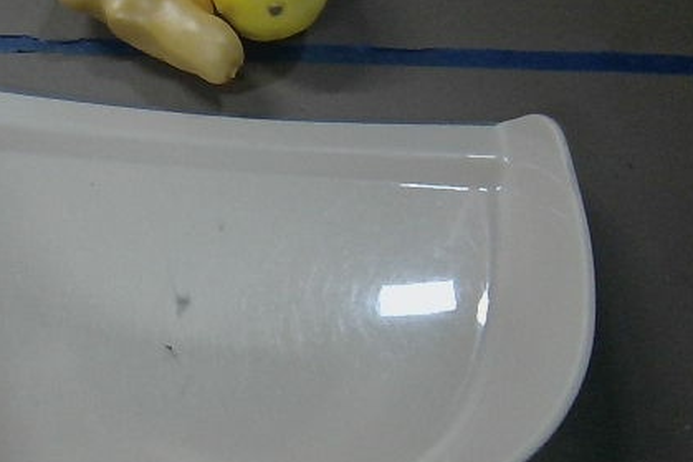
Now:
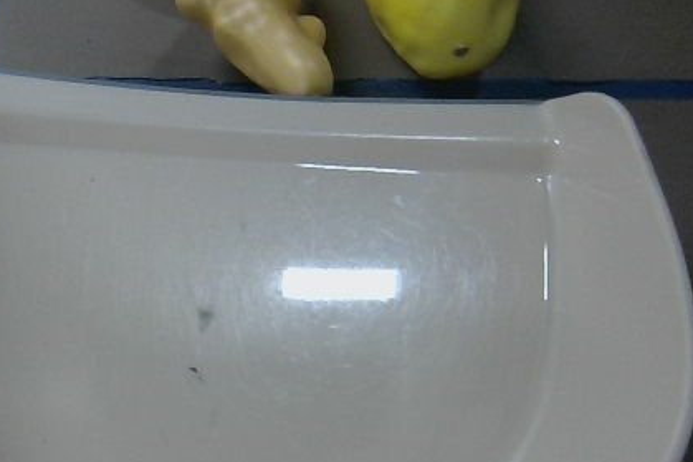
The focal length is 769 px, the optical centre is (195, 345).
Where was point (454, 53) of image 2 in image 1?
[268, 12]
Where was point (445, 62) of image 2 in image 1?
[262, 21]
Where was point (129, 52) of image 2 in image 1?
out of view
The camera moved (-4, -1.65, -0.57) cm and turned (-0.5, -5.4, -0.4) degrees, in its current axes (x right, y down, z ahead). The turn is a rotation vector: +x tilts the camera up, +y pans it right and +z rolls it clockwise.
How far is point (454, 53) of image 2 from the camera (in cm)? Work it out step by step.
In image 1: (268, 12)
Lens distortion: small
Corrected for the turn = (268, 12) rotated by (0.5, 5.4, 0.4) degrees = (345, 0)
Parallax in x = 345 - 454 = -109 px
Pixels from centre = 345 - 195 = 150 px
Depth = (focal length · move right - pixels from centre · move ahead) / parallax = (769 · (-4) - 150 · (-0.57)) / (-109) = (-3076 - (-85.5)) / (-109) = -2990.5 / (-109) = 27.4 cm
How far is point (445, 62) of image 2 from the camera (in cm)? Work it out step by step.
In image 1: (262, 21)
Lens distortion: small
Corrected for the turn = (262, 21) rotated by (0.5, 5.4, 0.4) degrees = (339, 10)
Parallax in x = 339 - 445 = -106 px
Pixels from centre = 339 - 195 = 144 px
Depth = (focal length · move right - pixels from centre · move ahead) / parallax = (769 · (-4) - 144 · (-0.57)) / (-106) = (-3076 - (-82.08)) / (-106) = -2993.92 / (-106) = 28.2 cm
